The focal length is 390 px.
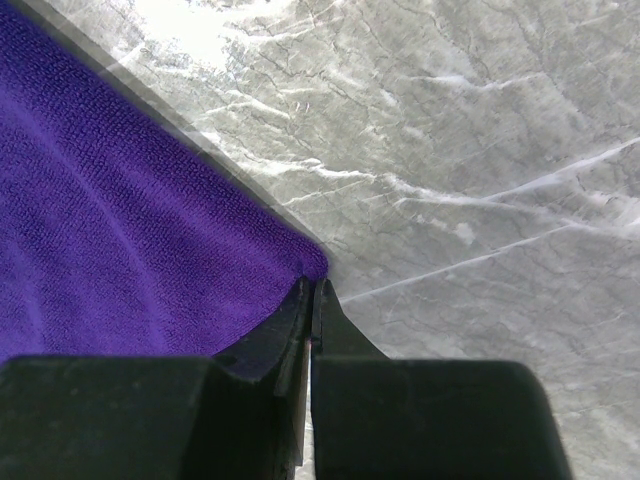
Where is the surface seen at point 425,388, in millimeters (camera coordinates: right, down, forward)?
(8, 12, 32)

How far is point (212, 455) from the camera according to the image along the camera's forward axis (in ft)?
0.118

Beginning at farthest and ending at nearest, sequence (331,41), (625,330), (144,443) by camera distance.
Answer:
(625,330), (331,41), (144,443)

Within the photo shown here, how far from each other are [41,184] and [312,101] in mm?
102

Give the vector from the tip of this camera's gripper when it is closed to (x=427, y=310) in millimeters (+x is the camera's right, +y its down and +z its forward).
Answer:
(44, 10, 3)

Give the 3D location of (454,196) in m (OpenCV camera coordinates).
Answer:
(0.040, -0.013, 0.124)

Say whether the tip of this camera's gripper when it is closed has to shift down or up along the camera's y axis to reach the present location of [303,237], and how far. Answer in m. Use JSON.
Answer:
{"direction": "up", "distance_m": 0.019}

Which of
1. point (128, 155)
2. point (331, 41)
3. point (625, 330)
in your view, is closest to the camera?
point (331, 41)

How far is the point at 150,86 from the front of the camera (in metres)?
0.117

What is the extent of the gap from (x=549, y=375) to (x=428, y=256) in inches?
3.20

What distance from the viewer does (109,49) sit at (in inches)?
4.42

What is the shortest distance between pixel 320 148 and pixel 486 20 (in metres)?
0.055

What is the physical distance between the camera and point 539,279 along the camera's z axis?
13.8 cm

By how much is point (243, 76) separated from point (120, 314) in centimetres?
11.7

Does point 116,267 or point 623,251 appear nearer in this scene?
point 623,251

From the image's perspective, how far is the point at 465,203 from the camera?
0.411 ft

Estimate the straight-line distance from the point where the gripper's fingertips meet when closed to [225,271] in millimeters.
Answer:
34

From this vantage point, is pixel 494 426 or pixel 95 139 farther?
pixel 95 139

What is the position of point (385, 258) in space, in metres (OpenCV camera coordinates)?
(0.021, 0.007, 0.141)

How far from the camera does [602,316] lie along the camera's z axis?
0.469 feet

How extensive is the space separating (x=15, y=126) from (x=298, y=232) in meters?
0.098

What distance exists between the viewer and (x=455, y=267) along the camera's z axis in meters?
0.139

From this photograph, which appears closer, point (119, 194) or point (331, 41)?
point (331, 41)

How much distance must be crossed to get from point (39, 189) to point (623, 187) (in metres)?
0.193

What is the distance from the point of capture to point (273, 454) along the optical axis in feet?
0.208

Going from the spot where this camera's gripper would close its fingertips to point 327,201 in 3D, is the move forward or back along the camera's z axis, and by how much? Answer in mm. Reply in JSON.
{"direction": "back", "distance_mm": 18}

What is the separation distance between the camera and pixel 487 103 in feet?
0.355
